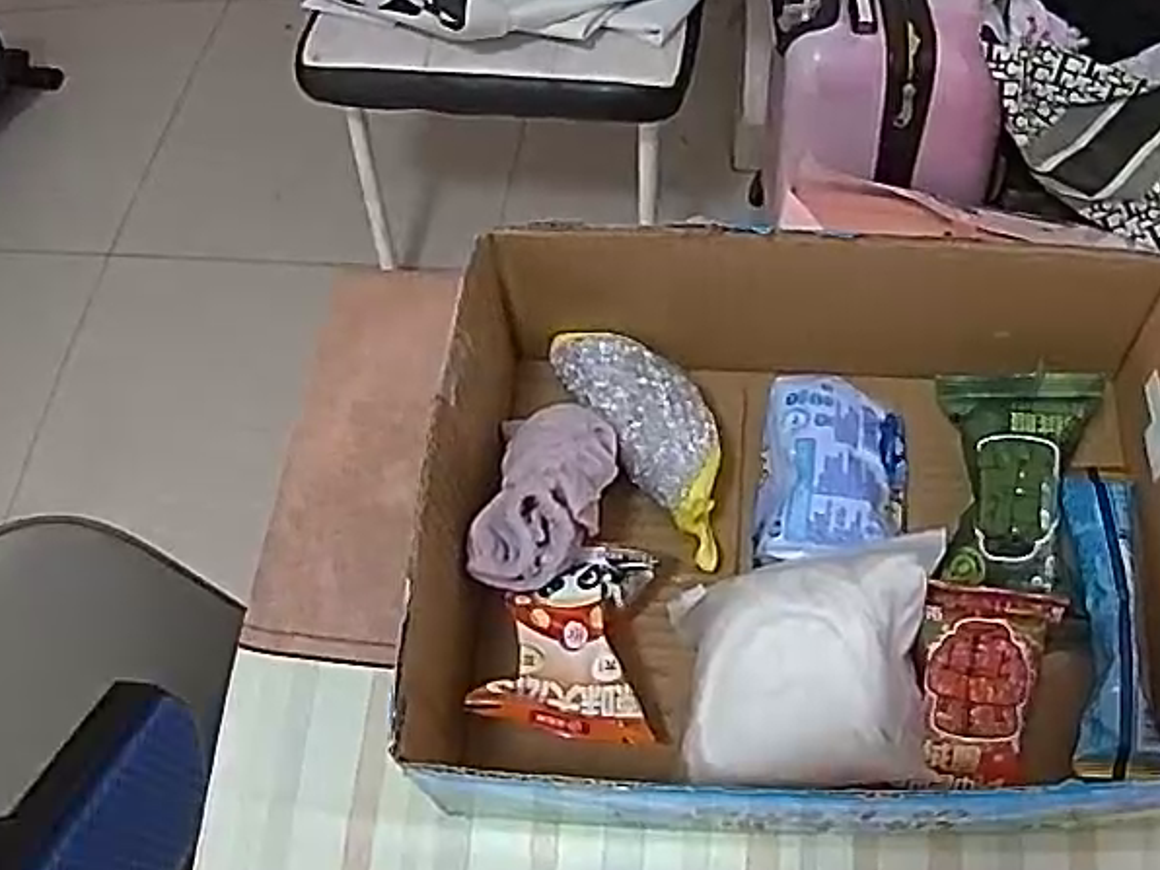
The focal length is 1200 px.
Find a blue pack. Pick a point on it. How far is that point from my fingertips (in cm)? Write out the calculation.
Where the fingertips would meet: pixel (680, 650), depth ≈ 13.1 cm
Blue pack: pixel (828, 487), depth ≈ 55.4 cm
Forward = object depth − fingertip depth = 55.4 − 13.1 = 42.3 cm
Right of the fingertips ≈ 6.8 cm
Down from the fingertips ≈ 3.4 cm
Distance = √(forward² + right² + down²) = √(42.3² + 6.8² + 3.4²) = 43.0 cm
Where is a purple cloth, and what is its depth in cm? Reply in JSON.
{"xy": [538, 503], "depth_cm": 51.4}
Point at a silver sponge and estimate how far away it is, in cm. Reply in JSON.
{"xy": [639, 398], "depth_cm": 58.2}
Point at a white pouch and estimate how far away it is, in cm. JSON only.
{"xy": [800, 666], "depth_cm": 47.4}
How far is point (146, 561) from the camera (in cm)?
56.3
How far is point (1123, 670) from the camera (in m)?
0.495
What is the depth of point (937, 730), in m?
0.486
